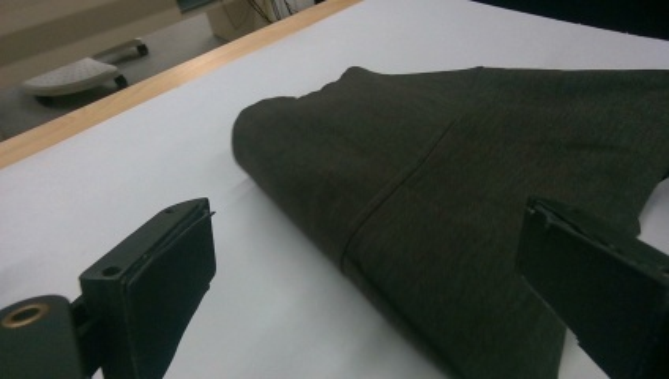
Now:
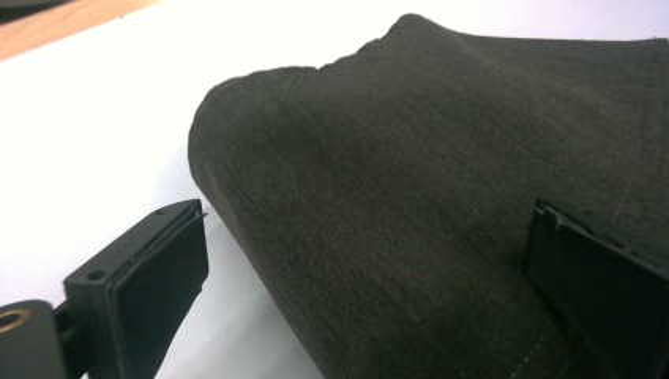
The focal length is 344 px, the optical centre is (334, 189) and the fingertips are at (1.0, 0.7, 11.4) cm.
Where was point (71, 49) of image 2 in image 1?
[149, 107]
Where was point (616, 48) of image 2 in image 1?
[458, 73]
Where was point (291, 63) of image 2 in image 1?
[281, 95]
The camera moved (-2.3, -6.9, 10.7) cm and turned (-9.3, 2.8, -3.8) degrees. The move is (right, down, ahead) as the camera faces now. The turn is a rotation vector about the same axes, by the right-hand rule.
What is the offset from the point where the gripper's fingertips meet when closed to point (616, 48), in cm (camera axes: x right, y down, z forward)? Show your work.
In image 1: (458, 73)
Lens distortion: small
With the camera's turn undone = (458, 73) rotated by (9.3, -2.8, 3.8) degrees = (457, 18)
Shift in x = 457 − 616 = -159 px
Pixels from centre = 457 − 334 = 123 px
Depth = (focal length × move right − pixels from centre × move ahead) ÷ shift = (344 × (-2.3) − 123 × 10.7) ÷ (-159) = (-791.2 − 1316.1) ÷ (-159) = -2107.3 ÷ (-159) = 13.3 cm
Right of the camera = (x − centre x) × depth ÷ focal length = (616 − 334) × 13.3 ÷ 344 = 10.9 cm
Down from the camera = (y − centre y) × depth ÷ focal length = (48 − 189) × 13.3 ÷ 344 = -5.5 cm
From the fingertips = (right, down, depth) − fingertips = (10.9, -5.5, 13.3) − (1.0, 0.7, 11.4) = (9.9, -6.2, 1.9) cm
Would closing now pinch that exact spot? no
